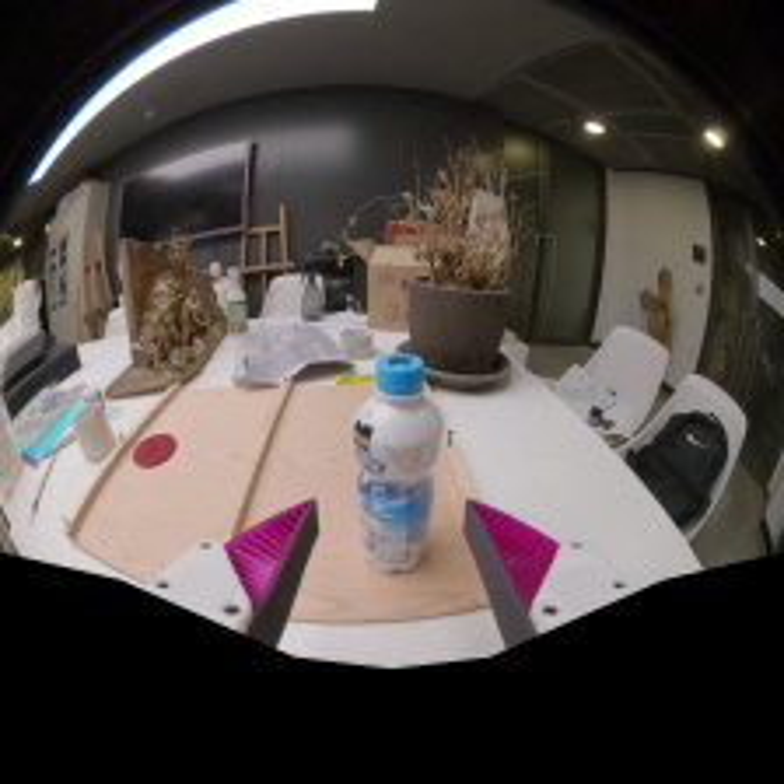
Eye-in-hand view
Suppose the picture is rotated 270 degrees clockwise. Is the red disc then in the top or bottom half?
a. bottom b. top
a.
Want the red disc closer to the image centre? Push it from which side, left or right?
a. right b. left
b.
